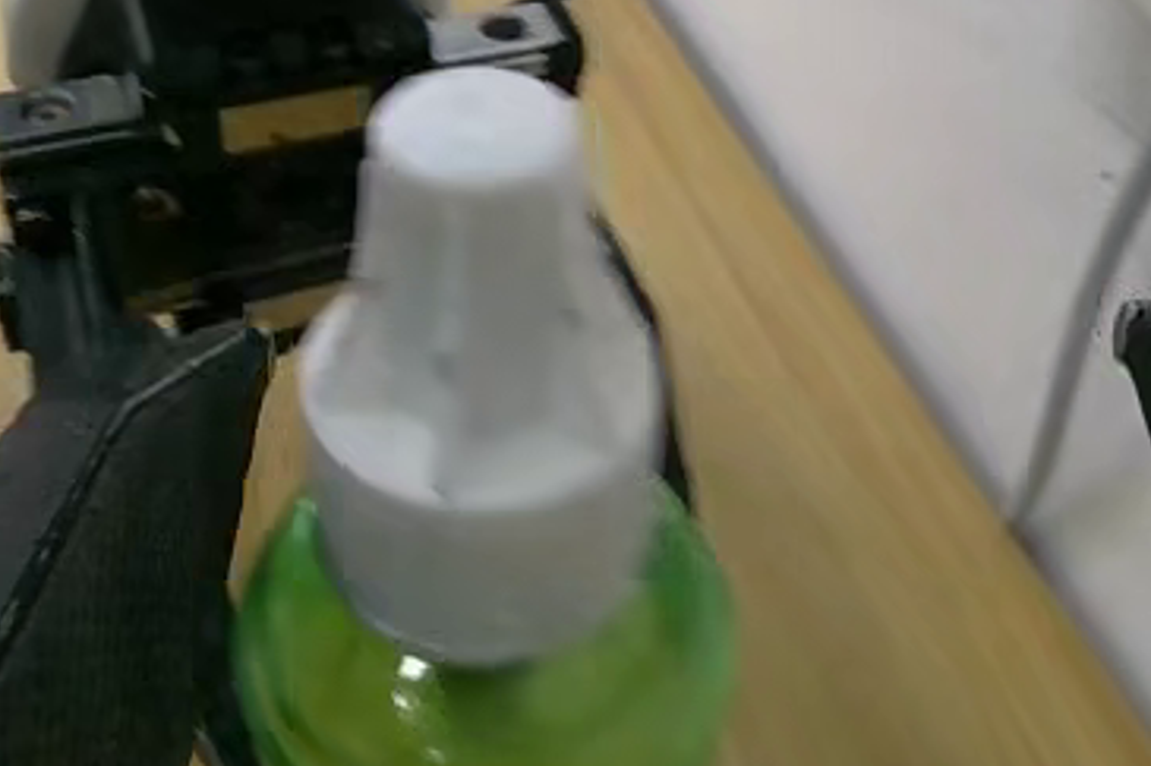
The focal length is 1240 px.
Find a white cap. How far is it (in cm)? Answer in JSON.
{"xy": [480, 376], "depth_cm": 9.2}
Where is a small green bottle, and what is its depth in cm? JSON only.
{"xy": [487, 635], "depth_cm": 10.1}
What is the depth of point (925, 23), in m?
0.359
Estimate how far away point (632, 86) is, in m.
0.528
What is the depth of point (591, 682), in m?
0.106
